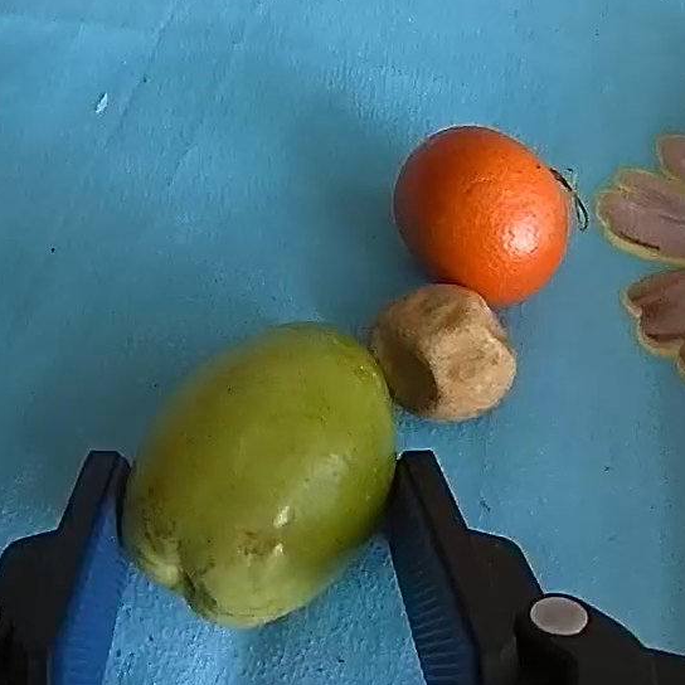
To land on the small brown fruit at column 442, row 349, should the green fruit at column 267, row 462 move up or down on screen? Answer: Up.
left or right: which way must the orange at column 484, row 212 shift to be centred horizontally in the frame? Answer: Left.
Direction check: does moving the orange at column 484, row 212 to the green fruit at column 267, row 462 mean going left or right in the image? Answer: Left.
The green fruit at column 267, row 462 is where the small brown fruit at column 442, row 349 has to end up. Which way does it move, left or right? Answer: Left.
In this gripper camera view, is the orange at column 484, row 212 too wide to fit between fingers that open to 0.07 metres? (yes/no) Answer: No.
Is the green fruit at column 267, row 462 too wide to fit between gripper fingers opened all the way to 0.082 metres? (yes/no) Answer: No.
